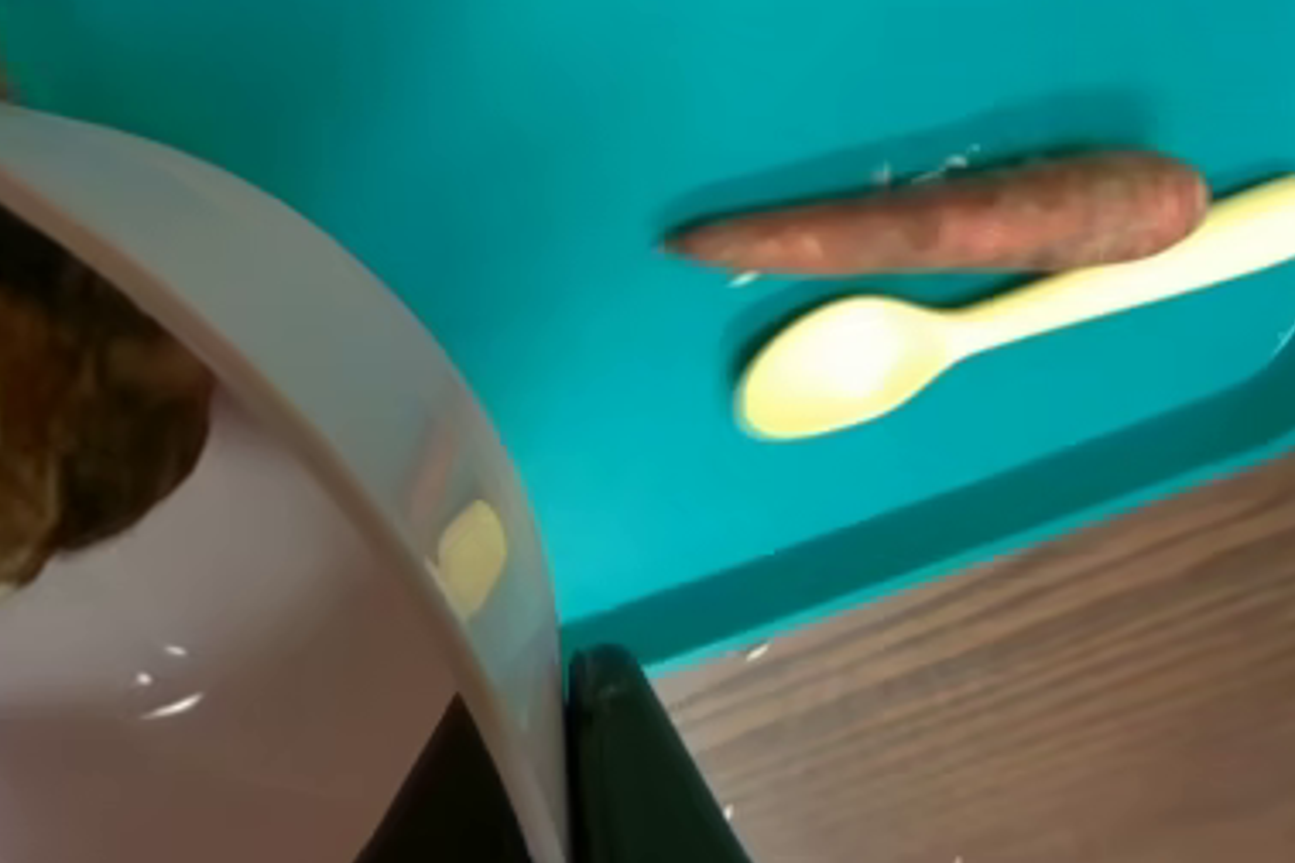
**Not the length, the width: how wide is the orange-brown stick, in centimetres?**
2.0 cm

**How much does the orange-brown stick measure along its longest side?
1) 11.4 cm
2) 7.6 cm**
1)

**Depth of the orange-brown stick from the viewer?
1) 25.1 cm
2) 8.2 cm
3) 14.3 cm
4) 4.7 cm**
1)

